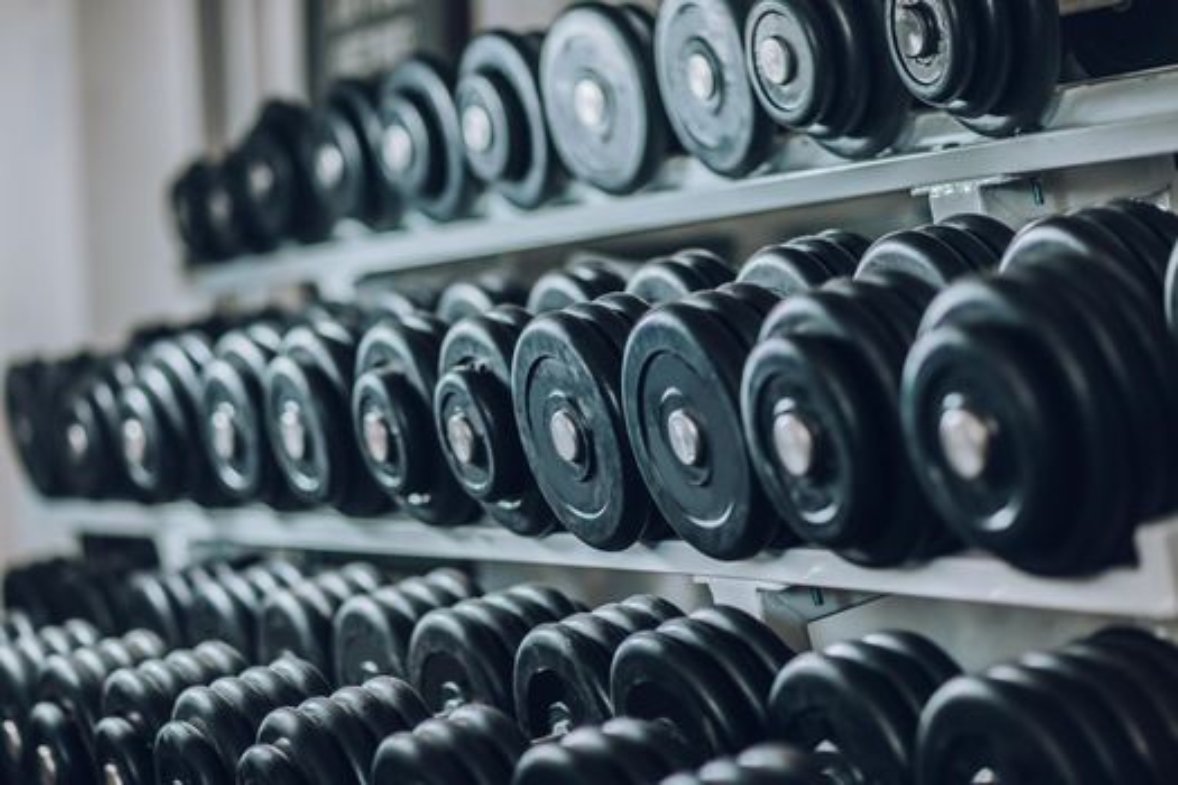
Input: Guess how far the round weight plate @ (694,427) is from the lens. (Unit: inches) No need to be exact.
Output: 86 in
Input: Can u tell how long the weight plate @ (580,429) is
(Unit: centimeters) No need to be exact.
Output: 21 cm
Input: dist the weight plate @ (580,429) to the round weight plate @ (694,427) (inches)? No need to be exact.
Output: 7 in
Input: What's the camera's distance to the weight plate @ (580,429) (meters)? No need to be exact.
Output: 2.32 m
